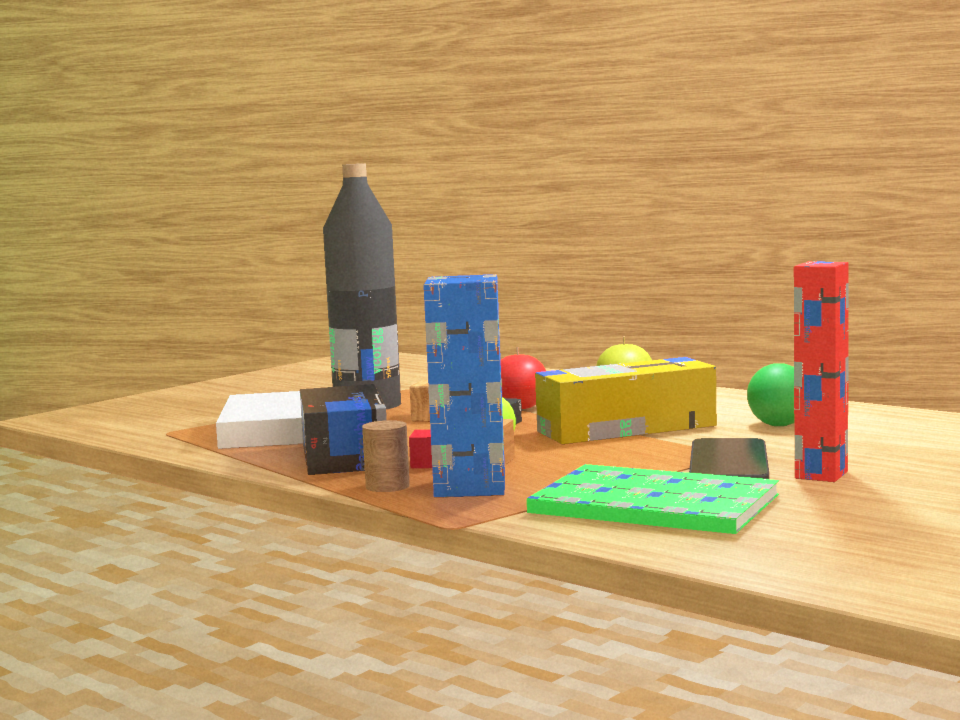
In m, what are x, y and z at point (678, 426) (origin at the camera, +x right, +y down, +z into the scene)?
(0.226, 0.076, 1.551)

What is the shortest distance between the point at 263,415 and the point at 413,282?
3.246 metres

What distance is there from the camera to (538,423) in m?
1.569

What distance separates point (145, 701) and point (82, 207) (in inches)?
113.61

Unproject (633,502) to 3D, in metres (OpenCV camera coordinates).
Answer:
(0.137, 0.127, 1.213)

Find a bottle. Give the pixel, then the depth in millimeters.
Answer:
(361, 290), 1707 millimeters

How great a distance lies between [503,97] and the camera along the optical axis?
4.621 m

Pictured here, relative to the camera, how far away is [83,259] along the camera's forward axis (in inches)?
200.33

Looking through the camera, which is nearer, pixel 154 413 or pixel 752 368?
pixel 154 413

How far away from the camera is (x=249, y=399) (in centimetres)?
168.0

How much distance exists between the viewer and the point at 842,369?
4.301ft

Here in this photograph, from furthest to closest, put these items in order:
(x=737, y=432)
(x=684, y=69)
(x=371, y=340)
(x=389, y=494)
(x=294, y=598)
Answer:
(x=684, y=69), (x=294, y=598), (x=371, y=340), (x=737, y=432), (x=389, y=494)

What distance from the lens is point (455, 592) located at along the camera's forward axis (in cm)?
311.0

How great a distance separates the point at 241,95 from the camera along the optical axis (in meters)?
4.836

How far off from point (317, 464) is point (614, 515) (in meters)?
0.359

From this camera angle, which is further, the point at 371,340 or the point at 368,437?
the point at 371,340

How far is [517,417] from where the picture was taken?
1621mm

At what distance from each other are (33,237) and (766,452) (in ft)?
13.908
